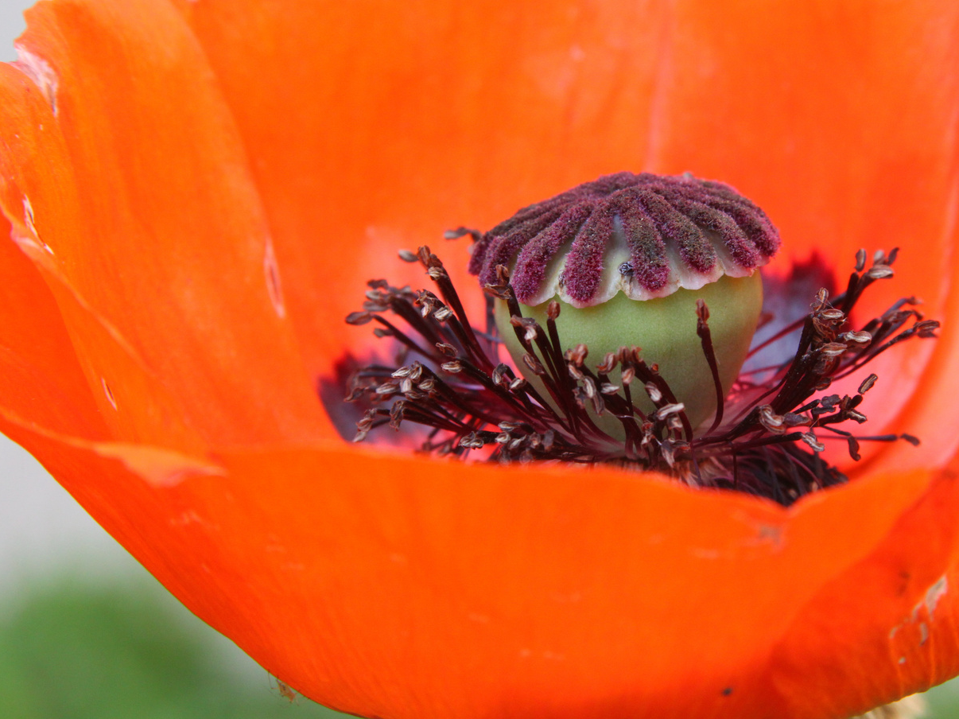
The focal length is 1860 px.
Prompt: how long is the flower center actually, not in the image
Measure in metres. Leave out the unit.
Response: 0.042

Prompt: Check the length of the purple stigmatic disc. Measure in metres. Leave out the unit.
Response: 0.021

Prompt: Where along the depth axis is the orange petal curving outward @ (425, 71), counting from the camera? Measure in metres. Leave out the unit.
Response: 0.158

